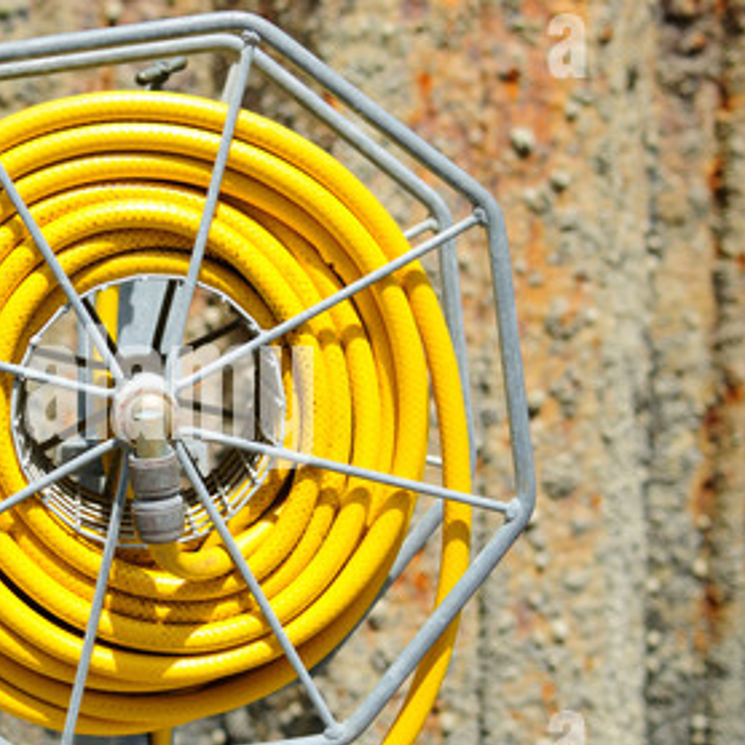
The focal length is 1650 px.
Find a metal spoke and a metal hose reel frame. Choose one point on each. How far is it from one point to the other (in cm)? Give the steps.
Metal spoke: at (213, 194), depth ~ 100.7 cm
Metal hose reel frame: at (288, 84), depth ~ 101.7 cm
Difference in the image plane ~ 8.3 cm
Depth difference = 101.7 - 100.7 = 1.0 cm
Straight-line distance = sqrt(difference in the image plane**2 + depth difference**2) = sqrt(8.3**2 + 1.0**2) = 8.4 cm
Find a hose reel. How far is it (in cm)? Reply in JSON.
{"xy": [135, 411], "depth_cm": 99.2}
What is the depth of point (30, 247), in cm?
104.2
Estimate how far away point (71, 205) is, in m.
1.045
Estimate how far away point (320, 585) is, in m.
1.071
